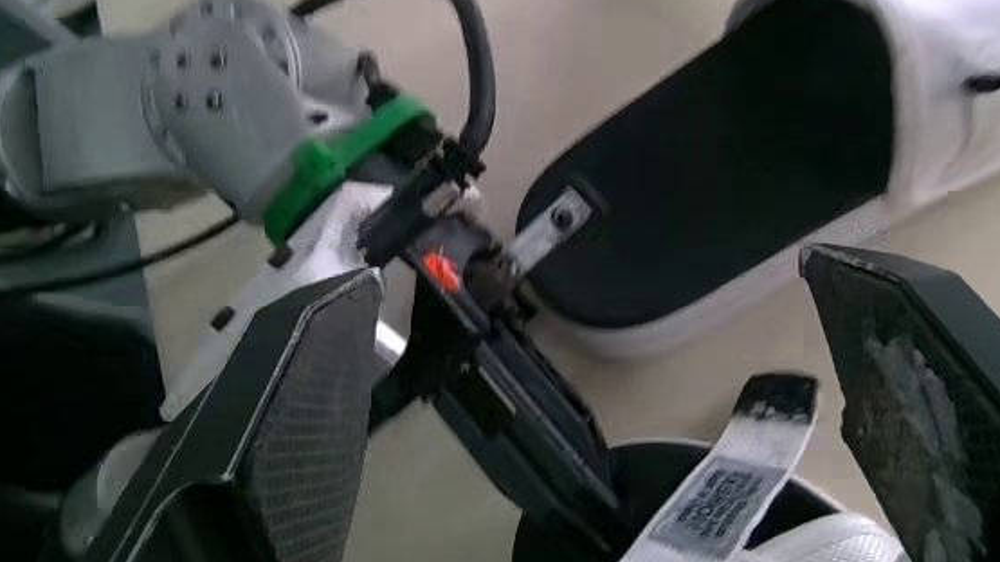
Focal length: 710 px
1. Say someone nudges the black footbed straight toward the middle of the picture. Would it slide right or left?
Left.
2. If the photo were mistakenly rotated 180 degrees and then flipped left-to-right, which side of centre would the black footbed be on, right or left?
Right.
